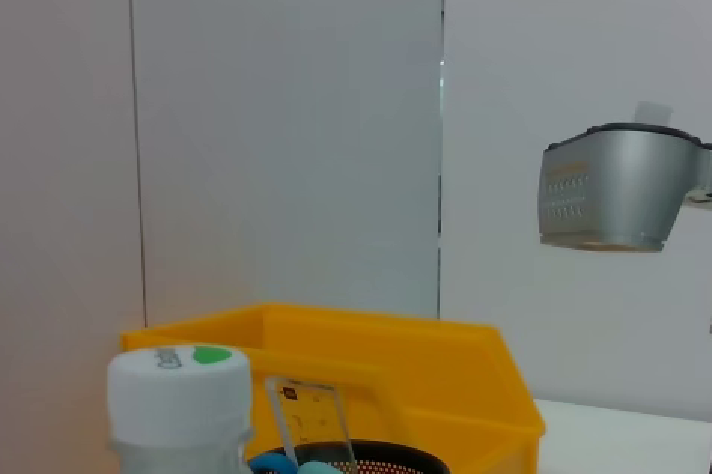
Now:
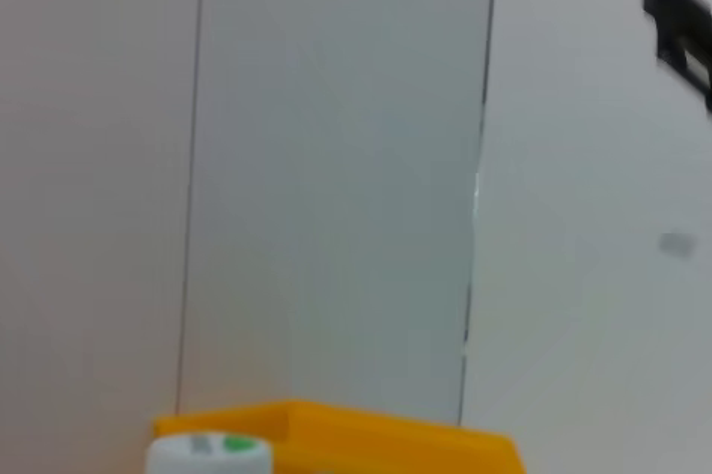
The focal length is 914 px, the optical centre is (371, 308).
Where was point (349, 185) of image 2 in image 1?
[307, 73]
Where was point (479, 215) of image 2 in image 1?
[445, 98]
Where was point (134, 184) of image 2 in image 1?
[74, 83]
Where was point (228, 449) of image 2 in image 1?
[197, 361]
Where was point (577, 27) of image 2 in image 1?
out of view
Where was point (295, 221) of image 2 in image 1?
[253, 116]
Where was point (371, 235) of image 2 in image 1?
[334, 126]
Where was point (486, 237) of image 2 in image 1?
[454, 120]
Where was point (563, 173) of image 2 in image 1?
[531, 46]
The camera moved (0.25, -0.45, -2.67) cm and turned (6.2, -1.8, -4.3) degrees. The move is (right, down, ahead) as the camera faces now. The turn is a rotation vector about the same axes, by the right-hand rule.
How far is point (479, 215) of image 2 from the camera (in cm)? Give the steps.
In image 1: (445, 98)
Lens distortion: small
Without the rotation = (445, 98) rotated by (-6.2, 1.8, 4.3) degrees = (484, 206)
Shift in y = 206 - 215 = -9 px, too small to triangulate
Estimated depth ~ 92.8 cm
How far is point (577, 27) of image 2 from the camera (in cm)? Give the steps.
In image 1: out of view, so can't triangulate
Estimated depth ~ 87.6 cm
